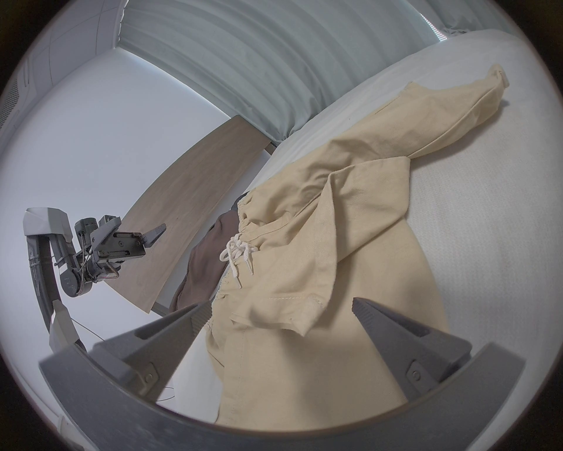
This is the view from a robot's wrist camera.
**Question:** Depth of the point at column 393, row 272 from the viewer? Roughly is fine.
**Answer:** From where the picture was taken, the point at column 393, row 272 is about 3 in away.

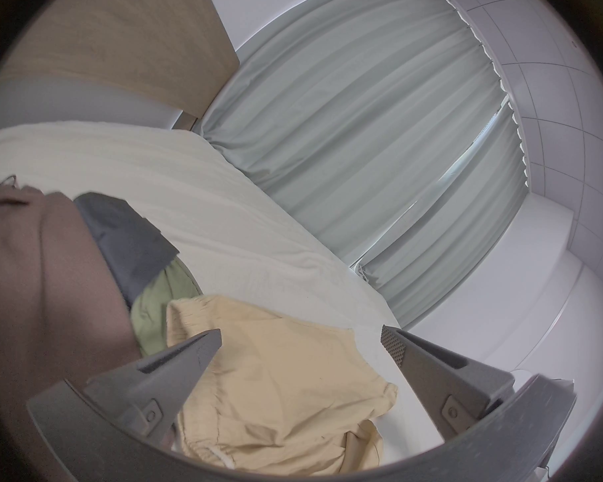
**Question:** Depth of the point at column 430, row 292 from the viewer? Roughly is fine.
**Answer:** From where the picture was taken, the point at column 430, row 292 is about 61 in away.

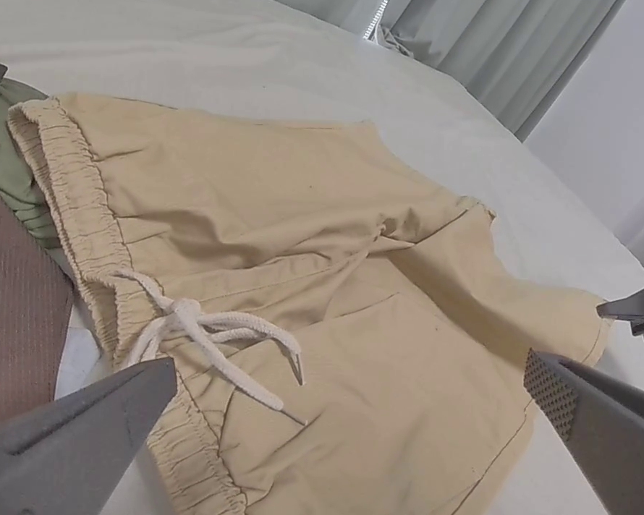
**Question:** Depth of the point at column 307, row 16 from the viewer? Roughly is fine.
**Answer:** From where the picture was taken, the point at column 307, row 16 is about 41 in away.

